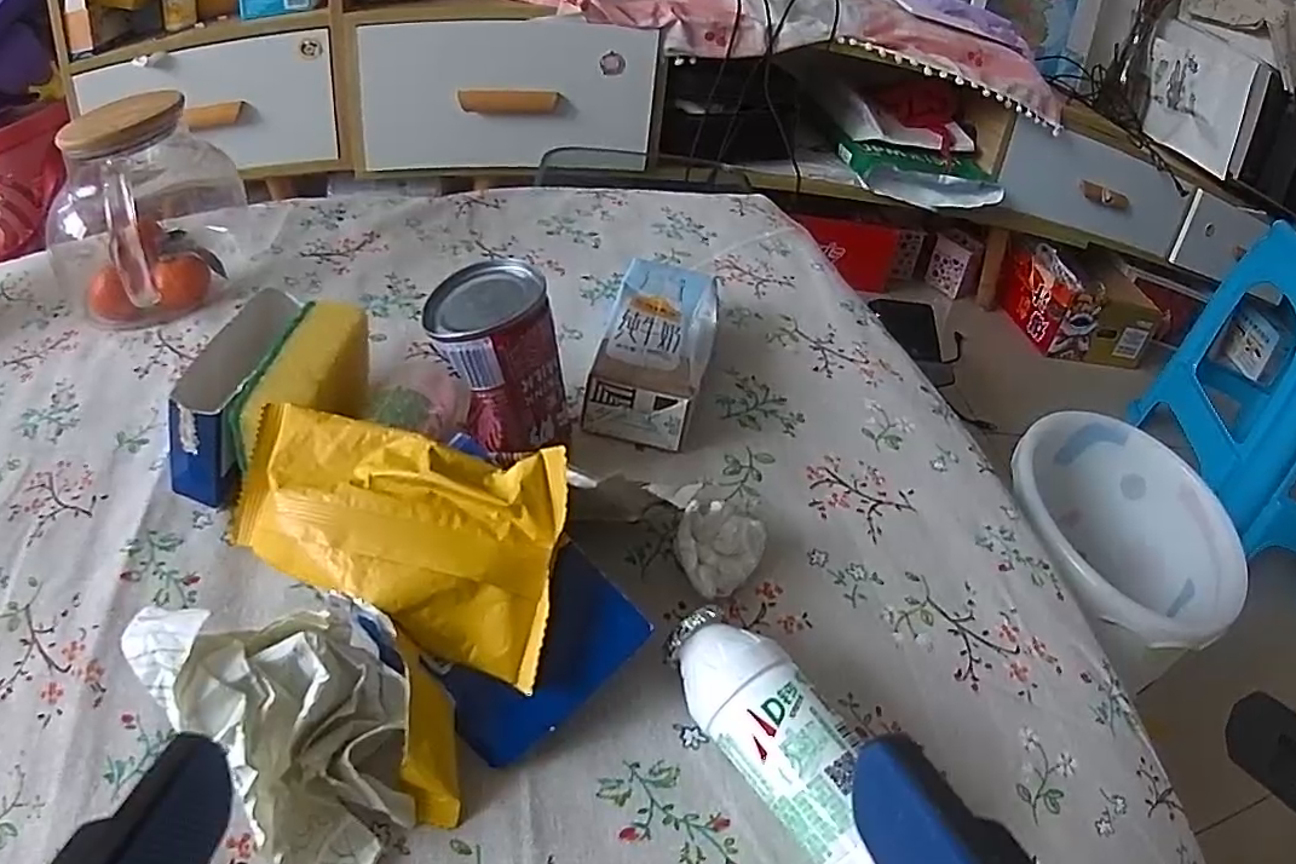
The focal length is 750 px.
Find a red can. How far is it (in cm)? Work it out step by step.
Pixel: (501, 355)
Endpoints: (447, 368), (558, 347)
Size in pixels = √((558 - 447)² + (368 - 347)²) = 113 px
Actual size ≈ 4.4 cm
Depth = focal length × actual size / size in pixels = 750 × 4.4 / 113 = 29.2 cm
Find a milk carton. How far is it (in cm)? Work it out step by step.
Pixel: (655, 355)
Endpoints: (601, 338), (705, 373)
Size in pixels = √((705 - 601)² + (373 - 338)²) = 110 px
Actual size ≈ 5.1 cm
Depth = focal length × actual size / size in pixels = 750 × 5.1 / 110 = 34.8 cm
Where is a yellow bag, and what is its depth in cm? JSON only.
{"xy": [410, 536], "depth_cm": 22.9}
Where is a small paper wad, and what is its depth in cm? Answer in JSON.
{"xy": [721, 551], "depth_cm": 27.9}
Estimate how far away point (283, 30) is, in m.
0.71
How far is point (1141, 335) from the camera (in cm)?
98.7
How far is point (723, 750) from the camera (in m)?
0.23
